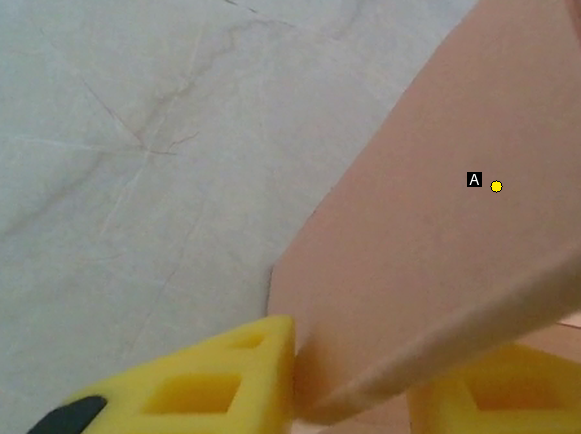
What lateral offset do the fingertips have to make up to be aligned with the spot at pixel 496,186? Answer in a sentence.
The left/right gap between the gripper fingers and the spot at pixel 496,186 measures 1.5 cm to the right.
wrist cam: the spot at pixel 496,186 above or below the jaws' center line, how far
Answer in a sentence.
Measured in the wrist cam image, the spot at pixel 496,186's vertical distance from the end effector's aim line is 4.6 cm up.
